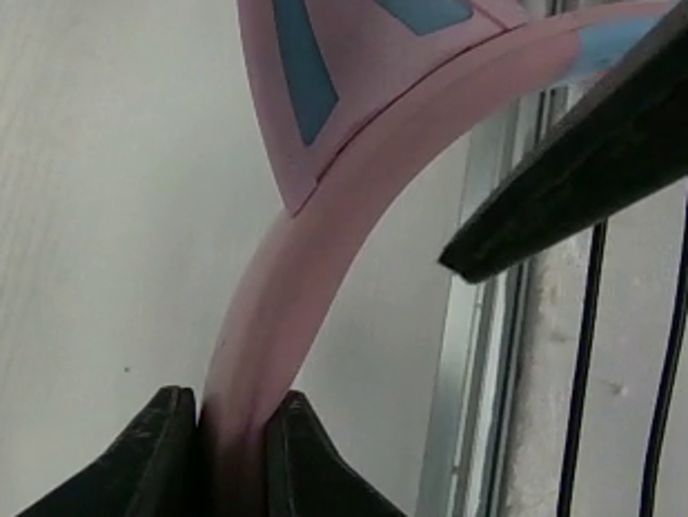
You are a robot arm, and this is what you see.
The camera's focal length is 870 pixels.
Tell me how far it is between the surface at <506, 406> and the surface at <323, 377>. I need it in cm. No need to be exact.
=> About 8 cm apart.
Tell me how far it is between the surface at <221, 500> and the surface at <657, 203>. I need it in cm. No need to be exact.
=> About 34 cm apart.
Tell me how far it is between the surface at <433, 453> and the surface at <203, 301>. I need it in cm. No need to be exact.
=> About 12 cm apart.
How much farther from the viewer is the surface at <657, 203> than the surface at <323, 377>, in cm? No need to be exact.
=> The surface at <657, 203> is 6 cm farther back.
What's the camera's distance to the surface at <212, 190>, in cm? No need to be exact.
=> Approximately 36 cm.
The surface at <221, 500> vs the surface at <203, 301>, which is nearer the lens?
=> The surface at <221, 500>, it seems.
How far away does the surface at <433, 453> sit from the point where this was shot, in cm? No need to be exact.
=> Depth: 37 cm.
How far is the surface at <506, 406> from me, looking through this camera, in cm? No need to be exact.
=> Depth: 38 cm.
